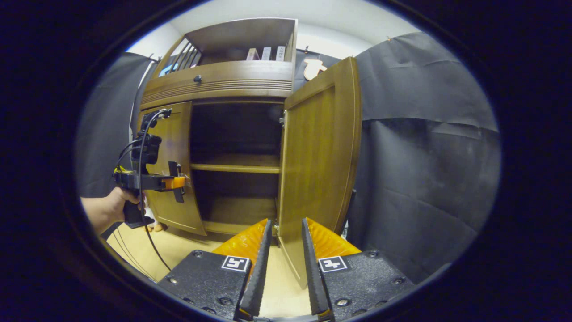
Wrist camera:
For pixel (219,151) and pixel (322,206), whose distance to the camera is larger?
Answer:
pixel (219,151)
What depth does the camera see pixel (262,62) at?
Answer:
0.296 metres
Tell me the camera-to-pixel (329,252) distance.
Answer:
0.077 metres
